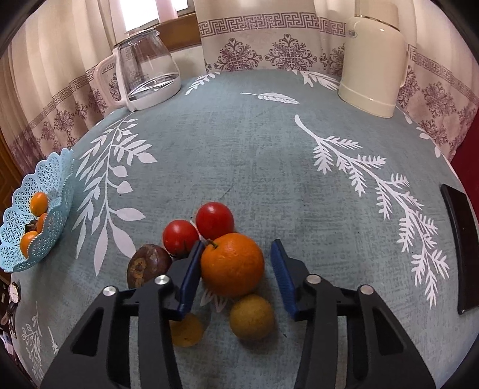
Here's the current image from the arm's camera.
Tell me how wide the orange at 232,261 is. A rough figure will do.
I'd estimate 4 cm.
Along the viewing direction, how far away is the small yellow fruit at 251,316? A rough figure will do.
It's 8 cm away.
